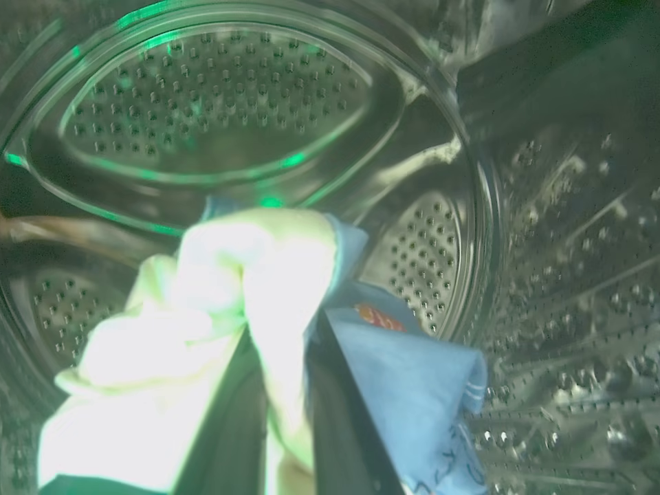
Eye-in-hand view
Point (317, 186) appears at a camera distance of 33.5 centimetres.
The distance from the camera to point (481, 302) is 34.4 centimetres.
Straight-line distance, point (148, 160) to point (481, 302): 34.7 centimetres.
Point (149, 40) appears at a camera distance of 26.4 centimetres.
